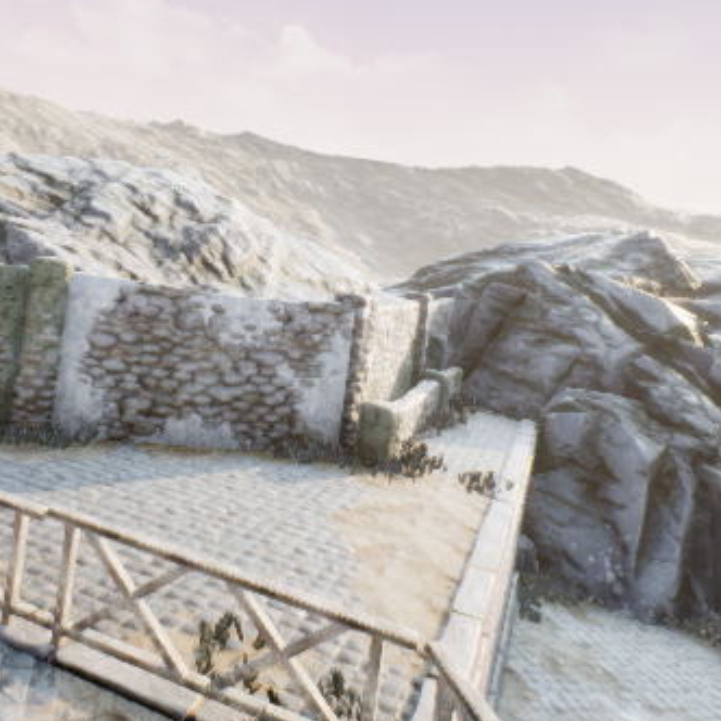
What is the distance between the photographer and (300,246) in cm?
2948

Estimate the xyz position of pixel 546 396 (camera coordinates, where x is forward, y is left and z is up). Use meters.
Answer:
(20.63, -5.05, -0.81)

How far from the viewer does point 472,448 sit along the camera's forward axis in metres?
16.9

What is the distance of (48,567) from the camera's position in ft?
26.2

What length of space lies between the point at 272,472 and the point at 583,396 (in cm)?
1033

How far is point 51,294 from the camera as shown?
1189cm

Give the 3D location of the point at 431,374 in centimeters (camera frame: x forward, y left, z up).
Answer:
(1952, -181, -24)

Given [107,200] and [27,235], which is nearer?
[27,235]

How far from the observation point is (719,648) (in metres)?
17.1

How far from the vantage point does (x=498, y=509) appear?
1243cm

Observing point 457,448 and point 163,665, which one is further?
point 457,448

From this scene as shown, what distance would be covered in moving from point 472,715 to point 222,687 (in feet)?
7.26

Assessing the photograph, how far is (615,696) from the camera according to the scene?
47.3ft

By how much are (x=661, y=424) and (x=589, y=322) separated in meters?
3.39

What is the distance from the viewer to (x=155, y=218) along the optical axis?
20847 millimetres

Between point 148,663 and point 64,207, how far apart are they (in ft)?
52.2

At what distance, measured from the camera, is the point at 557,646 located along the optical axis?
15.8 meters

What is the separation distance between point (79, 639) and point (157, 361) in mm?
7001

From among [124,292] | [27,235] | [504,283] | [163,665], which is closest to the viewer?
[163,665]

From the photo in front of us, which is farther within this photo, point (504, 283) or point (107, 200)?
point (504, 283)

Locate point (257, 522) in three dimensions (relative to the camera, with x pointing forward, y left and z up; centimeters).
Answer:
(1037, 153, -224)

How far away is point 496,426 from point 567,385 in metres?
2.53

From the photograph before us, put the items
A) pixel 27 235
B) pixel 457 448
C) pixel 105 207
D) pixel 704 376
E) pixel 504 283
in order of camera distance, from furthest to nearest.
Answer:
pixel 504 283
pixel 704 376
pixel 105 207
pixel 457 448
pixel 27 235
